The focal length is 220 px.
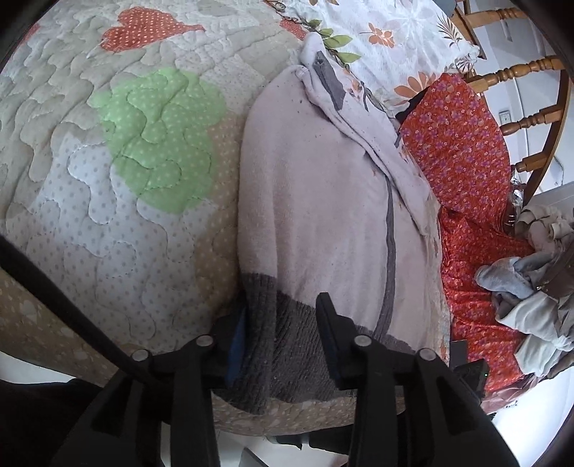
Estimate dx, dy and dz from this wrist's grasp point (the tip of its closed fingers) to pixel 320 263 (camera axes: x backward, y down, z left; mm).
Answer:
(-28, -18, -26)

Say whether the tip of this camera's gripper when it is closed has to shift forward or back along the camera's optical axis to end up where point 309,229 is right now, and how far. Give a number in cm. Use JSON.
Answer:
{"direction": "forward", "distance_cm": 2.8}

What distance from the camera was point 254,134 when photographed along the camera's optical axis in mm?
139

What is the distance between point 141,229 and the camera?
85mm

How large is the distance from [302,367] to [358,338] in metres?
0.075

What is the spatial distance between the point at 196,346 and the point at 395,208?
0.323m

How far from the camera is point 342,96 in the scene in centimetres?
24.7

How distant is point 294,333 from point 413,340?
27.0 cm

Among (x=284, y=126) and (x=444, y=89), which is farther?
(x=444, y=89)

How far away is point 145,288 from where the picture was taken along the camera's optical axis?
0.276 feet

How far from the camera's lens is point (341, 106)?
241 mm

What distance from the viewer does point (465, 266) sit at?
63.2 cm

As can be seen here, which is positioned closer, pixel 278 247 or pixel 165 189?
pixel 165 189

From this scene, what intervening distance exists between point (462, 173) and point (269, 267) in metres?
0.853

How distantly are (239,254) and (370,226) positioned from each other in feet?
0.545

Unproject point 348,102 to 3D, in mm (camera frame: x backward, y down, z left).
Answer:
(-263, -199, -93)

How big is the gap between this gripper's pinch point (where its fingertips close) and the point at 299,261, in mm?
27

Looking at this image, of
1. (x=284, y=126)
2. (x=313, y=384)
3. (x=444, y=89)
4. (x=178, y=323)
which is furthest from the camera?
(x=444, y=89)

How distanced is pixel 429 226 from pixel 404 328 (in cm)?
40.4

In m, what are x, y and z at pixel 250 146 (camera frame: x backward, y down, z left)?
(-0.134, -0.062, 0.022)

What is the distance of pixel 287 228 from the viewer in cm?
14.2

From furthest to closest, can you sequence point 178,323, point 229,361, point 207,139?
1. point 207,139
2. point 178,323
3. point 229,361

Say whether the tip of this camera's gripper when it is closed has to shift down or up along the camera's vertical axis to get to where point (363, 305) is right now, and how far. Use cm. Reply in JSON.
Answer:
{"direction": "down", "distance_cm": 2.6}

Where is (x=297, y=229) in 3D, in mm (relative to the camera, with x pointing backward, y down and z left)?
(-149, -7, -9)

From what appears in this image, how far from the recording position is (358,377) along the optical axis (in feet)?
0.204

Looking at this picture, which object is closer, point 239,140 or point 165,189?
point 165,189

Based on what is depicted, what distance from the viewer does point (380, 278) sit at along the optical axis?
22.6cm
